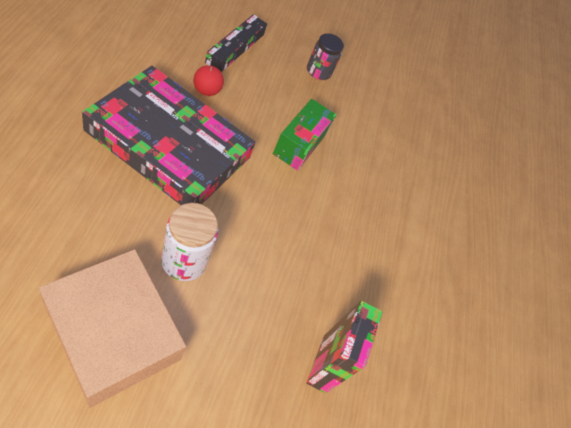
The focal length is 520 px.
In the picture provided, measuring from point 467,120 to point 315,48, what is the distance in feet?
1.523

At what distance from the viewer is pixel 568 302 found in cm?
115.3

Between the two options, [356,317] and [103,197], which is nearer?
[356,317]

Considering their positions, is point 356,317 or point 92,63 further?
point 92,63

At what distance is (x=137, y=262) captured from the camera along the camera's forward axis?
33.26 inches

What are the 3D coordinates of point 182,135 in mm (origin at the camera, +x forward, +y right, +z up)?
(1026, -205, 157)

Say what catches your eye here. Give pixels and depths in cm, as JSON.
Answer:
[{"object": "jar", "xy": [189, 241], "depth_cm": 81.5}, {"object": "box", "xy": [235, 43], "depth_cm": 123.7}]

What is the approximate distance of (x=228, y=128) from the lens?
1.067m

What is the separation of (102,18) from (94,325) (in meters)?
0.779

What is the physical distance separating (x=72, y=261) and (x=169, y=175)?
0.230 metres

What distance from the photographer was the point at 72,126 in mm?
1037

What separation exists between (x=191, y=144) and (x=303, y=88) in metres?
0.384

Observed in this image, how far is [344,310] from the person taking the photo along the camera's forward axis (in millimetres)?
990

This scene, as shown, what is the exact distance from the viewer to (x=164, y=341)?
0.792 metres

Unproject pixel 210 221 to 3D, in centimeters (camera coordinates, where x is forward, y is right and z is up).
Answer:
(84.3, -12.3, -1.2)

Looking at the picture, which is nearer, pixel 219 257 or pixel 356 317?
pixel 356 317

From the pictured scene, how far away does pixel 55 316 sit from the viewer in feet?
2.515

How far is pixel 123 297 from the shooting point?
80.9cm
